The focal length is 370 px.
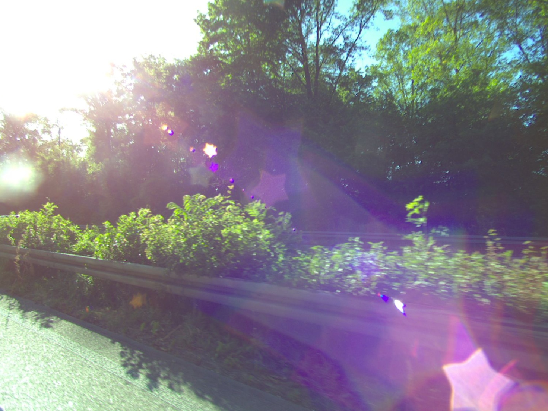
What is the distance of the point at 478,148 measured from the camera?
16.7 m

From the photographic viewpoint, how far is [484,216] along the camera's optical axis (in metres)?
20.8

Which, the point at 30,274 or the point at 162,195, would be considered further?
the point at 162,195

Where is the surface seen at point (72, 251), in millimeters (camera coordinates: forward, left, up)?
(7332, 4009, -887)

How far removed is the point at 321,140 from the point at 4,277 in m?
16.7

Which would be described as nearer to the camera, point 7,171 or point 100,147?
point 100,147

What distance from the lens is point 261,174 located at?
2594 cm

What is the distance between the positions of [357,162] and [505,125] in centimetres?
710

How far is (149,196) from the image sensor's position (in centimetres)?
3478

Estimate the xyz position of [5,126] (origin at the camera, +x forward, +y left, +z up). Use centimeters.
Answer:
(7554, 5477, 1561)

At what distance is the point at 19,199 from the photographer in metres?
53.3

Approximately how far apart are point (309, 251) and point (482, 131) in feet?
50.5

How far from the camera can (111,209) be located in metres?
39.2

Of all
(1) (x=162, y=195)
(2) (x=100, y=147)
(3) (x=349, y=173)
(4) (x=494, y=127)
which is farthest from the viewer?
(2) (x=100, y=147)

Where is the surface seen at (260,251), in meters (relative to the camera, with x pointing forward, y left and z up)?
(5.16, 0.19, -0.62)

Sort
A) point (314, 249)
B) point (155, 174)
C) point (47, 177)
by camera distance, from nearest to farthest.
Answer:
point (314, 249), point (155, 174), point (47, 177)

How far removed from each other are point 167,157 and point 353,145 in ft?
103

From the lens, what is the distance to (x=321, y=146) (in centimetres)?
2169

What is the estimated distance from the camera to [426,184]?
760 inches

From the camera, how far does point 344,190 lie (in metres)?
22.5

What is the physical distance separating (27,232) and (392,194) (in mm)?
18574

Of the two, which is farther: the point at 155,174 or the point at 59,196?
the point at 59,196

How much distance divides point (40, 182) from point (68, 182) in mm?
6097
